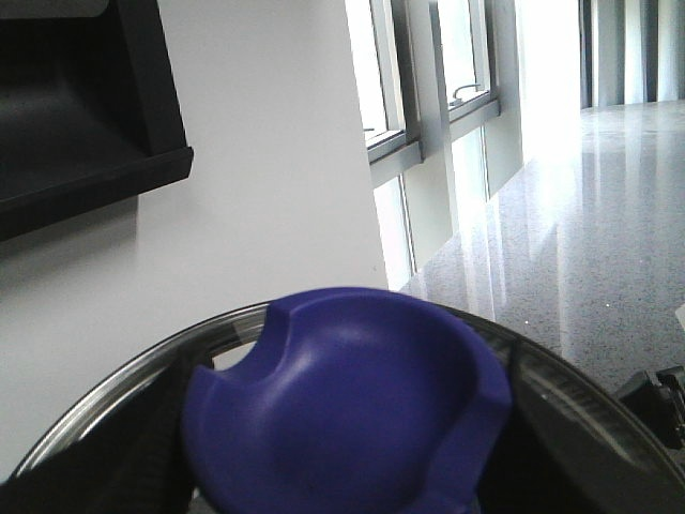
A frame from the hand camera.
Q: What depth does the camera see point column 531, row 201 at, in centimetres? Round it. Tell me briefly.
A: The distance from the camera to point column 531, row 201 is 117cm.
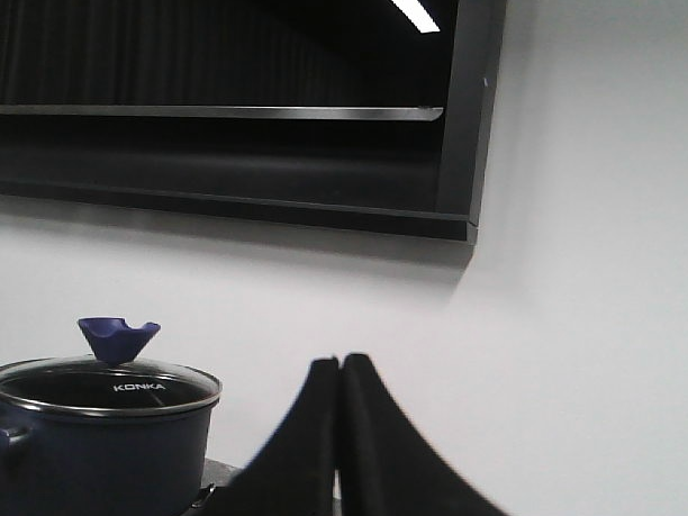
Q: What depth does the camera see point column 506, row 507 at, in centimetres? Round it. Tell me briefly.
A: The distance from the camera to point column 506, row 507 is 58cm.
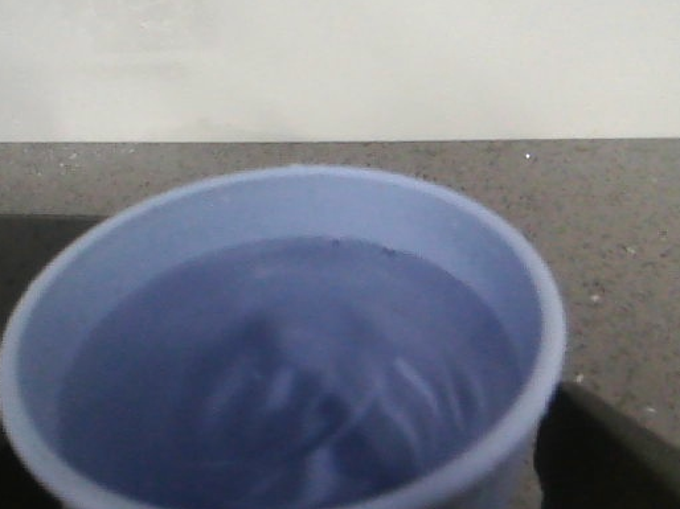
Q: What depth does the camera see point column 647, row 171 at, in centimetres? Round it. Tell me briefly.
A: The distance from the camera to point column 647, row 171 is 36cm.
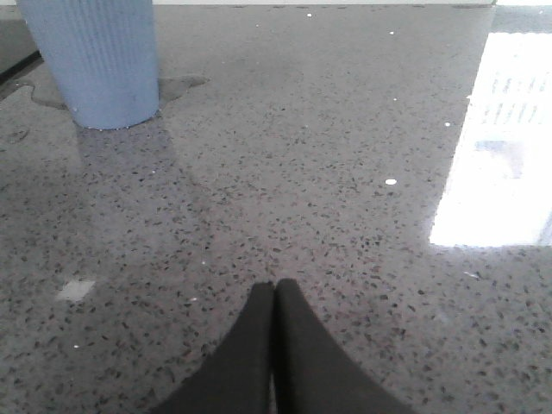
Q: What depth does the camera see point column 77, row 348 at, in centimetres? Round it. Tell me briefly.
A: The distance from the camera to point column 77, row 348 is 15cm.
